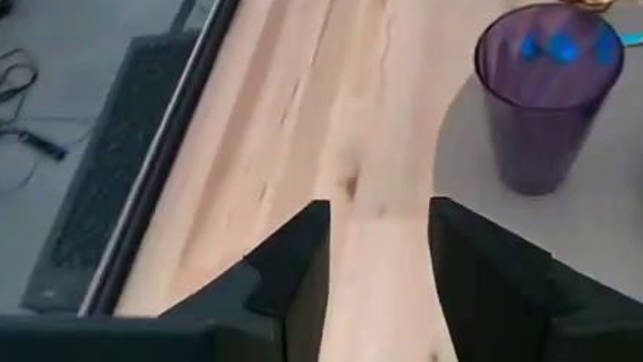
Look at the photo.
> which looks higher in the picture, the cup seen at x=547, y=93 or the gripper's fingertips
the cup seen at x=547, y=93
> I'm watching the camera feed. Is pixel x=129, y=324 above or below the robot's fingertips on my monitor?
below
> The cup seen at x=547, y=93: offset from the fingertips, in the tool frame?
right 136 millimeters / down 26 millimeters / forward 229 millimeters
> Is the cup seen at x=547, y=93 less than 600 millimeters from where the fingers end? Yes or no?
yes
